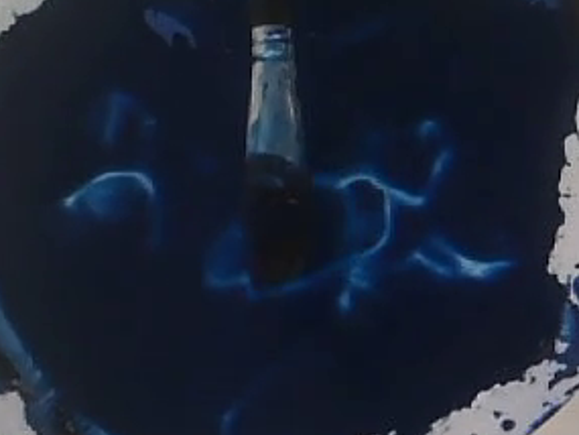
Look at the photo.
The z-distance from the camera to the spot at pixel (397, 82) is 0.342 m.
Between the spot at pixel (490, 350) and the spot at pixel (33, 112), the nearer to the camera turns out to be the spot at pixel (490, 350).
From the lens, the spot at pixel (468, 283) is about 0.316 m away.
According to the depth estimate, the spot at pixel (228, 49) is 0.356 m from the camera.
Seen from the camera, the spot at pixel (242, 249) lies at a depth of 0.333 m.
